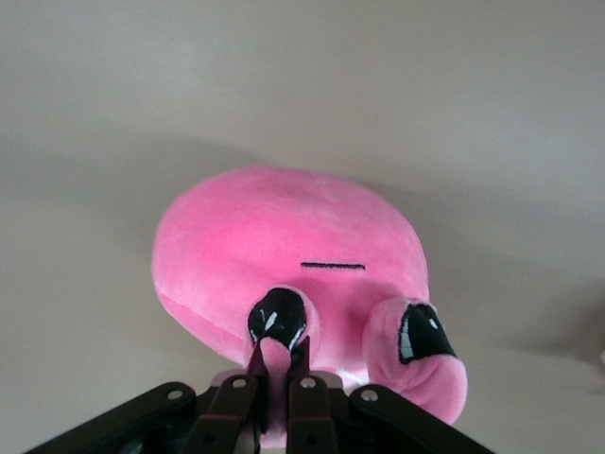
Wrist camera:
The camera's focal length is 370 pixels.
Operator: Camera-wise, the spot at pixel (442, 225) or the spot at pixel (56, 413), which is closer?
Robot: the spot at pixel (442, 225)
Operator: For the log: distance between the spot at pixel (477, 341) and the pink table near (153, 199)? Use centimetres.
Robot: no pink table in this image
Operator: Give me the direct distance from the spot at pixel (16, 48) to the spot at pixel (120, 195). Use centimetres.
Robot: approx. 17.7 centimeters
